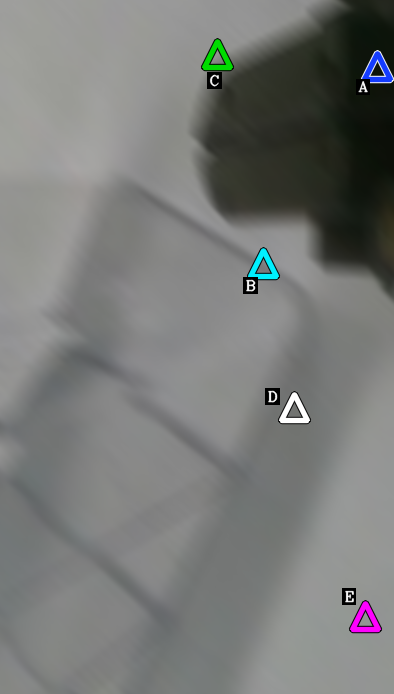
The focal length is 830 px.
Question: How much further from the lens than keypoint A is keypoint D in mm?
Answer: About 100 millimetres.

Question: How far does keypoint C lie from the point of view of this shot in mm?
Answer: About 168 millimetres.

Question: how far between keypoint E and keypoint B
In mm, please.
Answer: About 73 millimetres.

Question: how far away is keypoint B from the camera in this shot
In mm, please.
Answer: About 171 millimetres.

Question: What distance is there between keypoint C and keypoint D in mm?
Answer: About 75 millimetres.

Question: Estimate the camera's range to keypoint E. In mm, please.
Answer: About 173 millimetres.

